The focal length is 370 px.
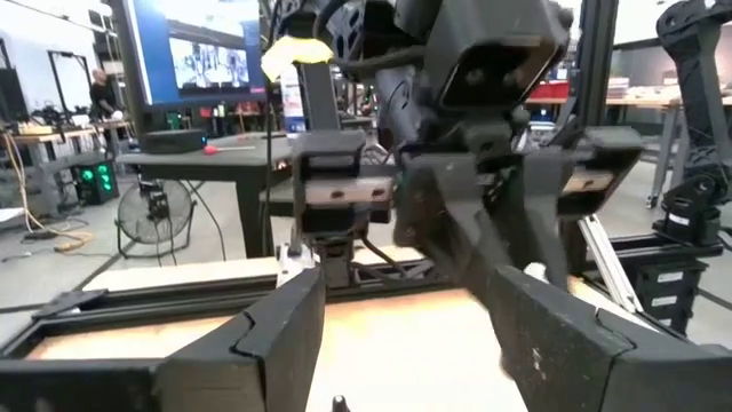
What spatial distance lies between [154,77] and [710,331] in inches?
97.51

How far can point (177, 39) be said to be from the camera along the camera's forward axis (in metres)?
0.953

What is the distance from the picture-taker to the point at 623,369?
0.183 ft

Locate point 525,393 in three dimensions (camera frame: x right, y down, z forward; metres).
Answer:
(0.036, 0.042, 0.085)

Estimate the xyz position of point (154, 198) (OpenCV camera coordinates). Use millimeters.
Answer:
(-1737, -90, 2983)

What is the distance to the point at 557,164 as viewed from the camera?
0.178 m

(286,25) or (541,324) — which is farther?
(286,25)

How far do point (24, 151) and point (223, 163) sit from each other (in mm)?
4065

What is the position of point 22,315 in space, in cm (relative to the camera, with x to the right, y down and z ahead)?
(-194.2, 59.1, 205.2)

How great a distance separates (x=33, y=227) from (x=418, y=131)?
14.893 ft

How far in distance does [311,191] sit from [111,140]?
522.5cm

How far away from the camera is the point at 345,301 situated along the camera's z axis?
0.507 m

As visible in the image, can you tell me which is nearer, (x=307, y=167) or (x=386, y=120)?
(x=307, y=167)

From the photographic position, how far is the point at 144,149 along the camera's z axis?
36.95 inches

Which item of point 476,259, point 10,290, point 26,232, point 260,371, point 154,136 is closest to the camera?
point 260,371

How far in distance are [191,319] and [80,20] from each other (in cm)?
556.2

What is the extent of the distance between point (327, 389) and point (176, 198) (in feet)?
10.252

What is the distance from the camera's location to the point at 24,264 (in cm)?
267.9

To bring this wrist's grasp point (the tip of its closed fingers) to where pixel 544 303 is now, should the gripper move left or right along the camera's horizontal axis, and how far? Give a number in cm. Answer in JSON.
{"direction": "right", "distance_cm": 2.6}

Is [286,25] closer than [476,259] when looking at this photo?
No

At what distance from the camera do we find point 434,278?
1.722 feet

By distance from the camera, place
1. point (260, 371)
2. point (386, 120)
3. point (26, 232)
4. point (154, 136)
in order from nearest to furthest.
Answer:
point (260, 371), point (386, 120), point (154, 136), point (26, 232)

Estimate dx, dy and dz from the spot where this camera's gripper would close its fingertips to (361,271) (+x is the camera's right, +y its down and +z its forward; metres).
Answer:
(-0.021, 0.073, 0.438)

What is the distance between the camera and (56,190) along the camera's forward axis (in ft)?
12.192

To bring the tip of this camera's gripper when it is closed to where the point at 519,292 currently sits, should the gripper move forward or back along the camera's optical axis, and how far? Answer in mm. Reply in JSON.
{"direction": "back", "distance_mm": 24}

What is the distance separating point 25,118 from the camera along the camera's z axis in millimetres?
3717

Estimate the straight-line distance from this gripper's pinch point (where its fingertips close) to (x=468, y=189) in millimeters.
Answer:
72
